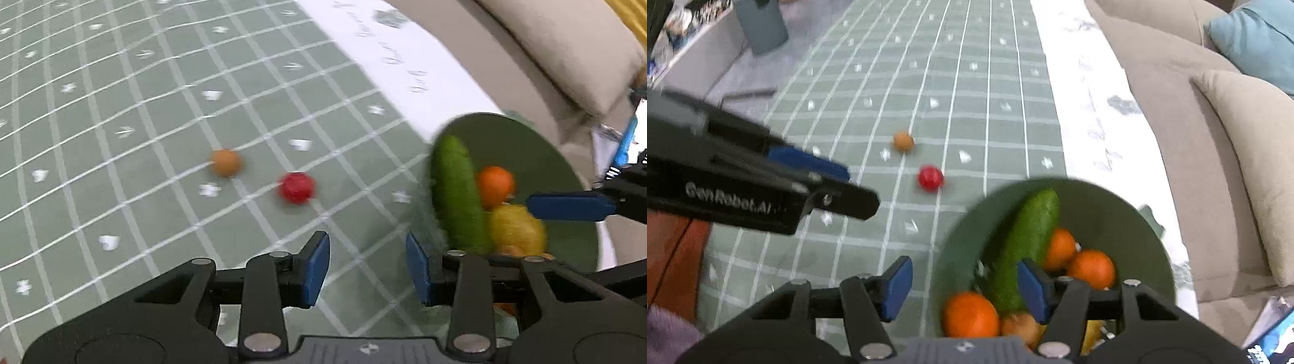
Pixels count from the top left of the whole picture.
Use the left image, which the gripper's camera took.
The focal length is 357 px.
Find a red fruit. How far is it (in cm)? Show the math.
Position in the image: (297, 187)
Edge pixels: (277, 189), (316, 189)
Size in the image = 316 - 277 = 39 px
Real size ~ 3.2 cm
Distance from the camera = focal length * real size / size in the image = 357 * 3.2 / 39 = 29.3 cm
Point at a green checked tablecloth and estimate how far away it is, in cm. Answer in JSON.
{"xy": [127, 84], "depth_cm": 30.8}
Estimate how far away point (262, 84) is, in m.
0.363
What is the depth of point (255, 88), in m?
0.357
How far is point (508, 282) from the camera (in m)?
0.089
